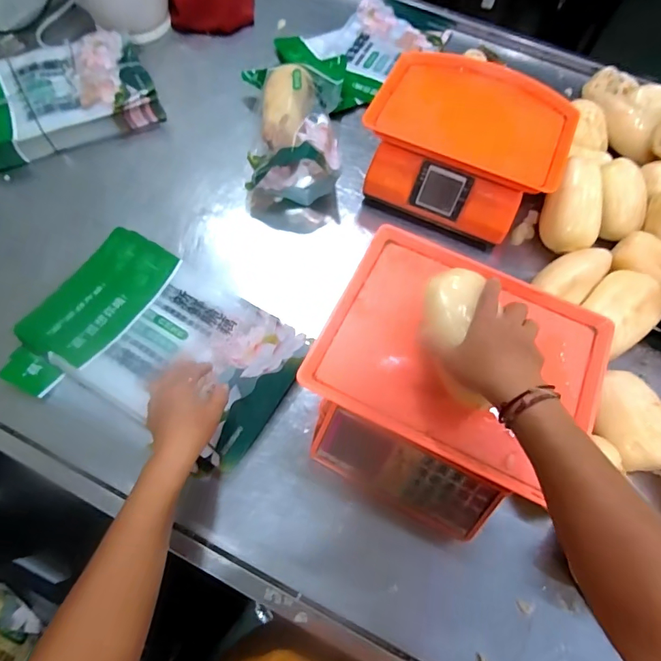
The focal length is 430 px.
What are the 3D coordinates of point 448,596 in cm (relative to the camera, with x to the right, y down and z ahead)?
(13.4, 30.1, 48.7)

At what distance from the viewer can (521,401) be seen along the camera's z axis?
1.061ft

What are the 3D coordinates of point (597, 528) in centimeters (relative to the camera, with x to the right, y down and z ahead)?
(17.4, 12.9, 28.1)

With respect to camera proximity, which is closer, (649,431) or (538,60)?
(649,431)

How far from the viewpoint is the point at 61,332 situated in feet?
1.839

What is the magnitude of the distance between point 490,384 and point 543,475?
0.075m

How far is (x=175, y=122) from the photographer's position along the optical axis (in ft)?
2.501

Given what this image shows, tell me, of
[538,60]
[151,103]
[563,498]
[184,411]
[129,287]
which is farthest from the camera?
[538,60]

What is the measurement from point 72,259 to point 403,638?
2.170 feet

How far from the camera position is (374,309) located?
50.6 cm

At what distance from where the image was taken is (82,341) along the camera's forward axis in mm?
557

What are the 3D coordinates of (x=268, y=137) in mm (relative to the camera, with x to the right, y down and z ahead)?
(-100, -307, 688)

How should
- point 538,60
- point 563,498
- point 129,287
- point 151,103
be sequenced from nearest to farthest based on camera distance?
point 563,498 < point 129,287 < point 151,103 < point 538,60

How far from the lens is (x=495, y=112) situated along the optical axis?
642mm

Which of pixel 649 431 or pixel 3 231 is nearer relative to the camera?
pixel 649 431

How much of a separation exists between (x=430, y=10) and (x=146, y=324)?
855mm

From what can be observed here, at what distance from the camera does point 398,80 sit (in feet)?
2.115

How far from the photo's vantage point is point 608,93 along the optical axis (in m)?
0.782

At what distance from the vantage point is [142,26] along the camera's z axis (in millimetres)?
804

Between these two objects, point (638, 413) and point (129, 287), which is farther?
point (129, 287)

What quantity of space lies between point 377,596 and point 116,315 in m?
0.477

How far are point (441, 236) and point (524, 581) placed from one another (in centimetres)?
47.7

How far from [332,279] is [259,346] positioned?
14.9 cm
